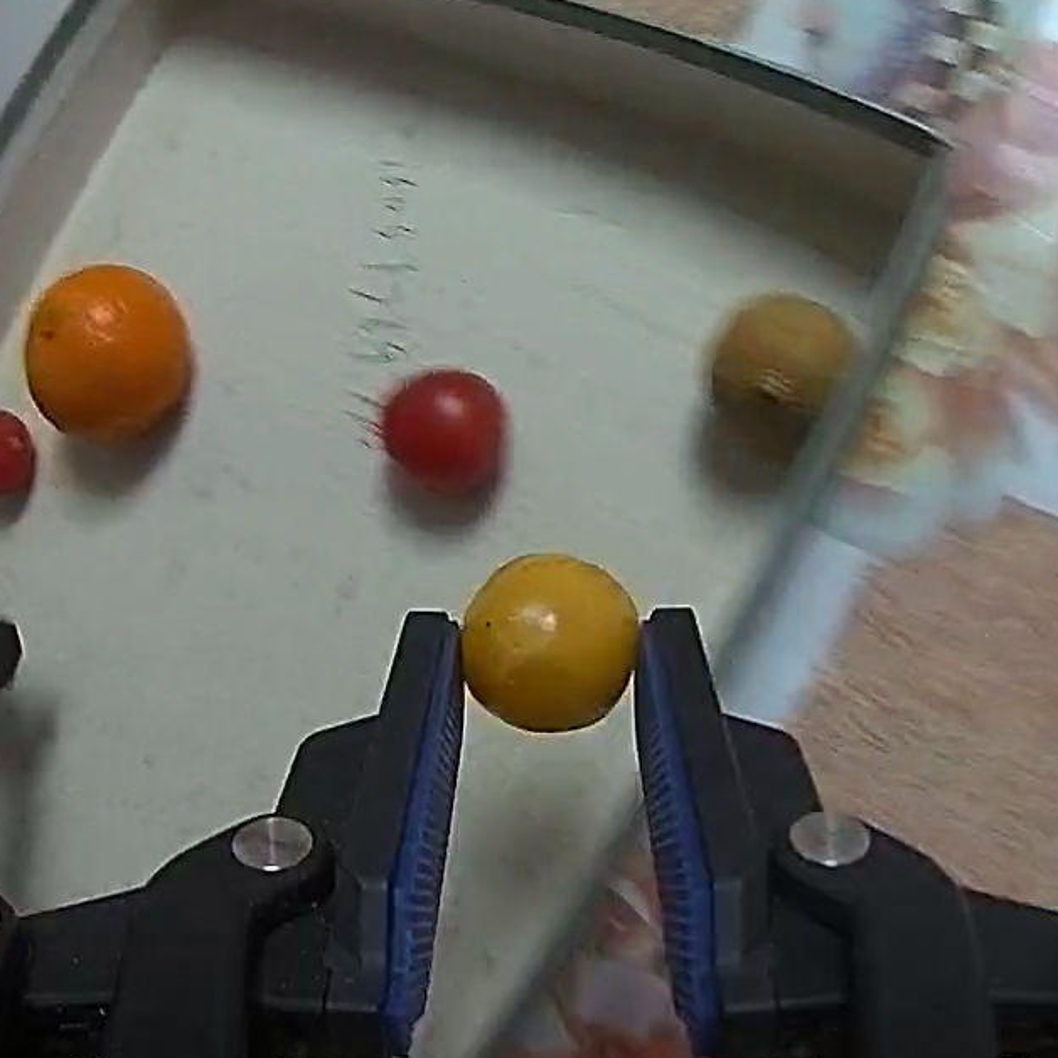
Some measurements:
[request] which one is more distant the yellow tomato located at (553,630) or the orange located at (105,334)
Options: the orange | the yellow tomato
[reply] the orange
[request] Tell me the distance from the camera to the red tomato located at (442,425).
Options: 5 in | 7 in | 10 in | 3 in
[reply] 7 in
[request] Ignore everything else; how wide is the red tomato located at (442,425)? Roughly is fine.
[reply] 1 in
